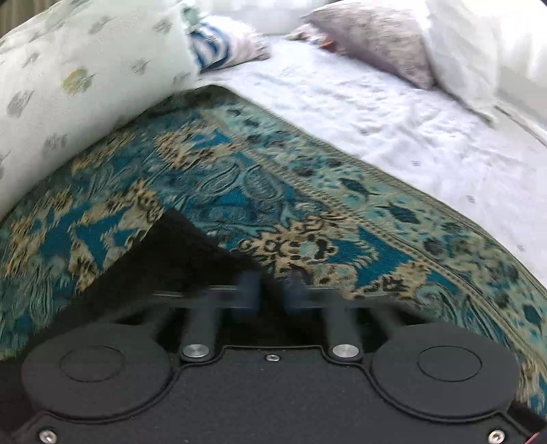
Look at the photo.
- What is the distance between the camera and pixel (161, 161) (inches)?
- 9.6 inches.
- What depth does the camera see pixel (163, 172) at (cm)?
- 23.3 centimetres.
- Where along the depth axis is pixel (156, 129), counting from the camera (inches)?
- 11.8 inches.
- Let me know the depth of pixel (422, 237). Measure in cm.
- 17.8 centimetres.
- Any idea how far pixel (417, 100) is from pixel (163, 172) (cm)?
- 46.0 centimetres.
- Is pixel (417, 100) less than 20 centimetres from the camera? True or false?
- False.
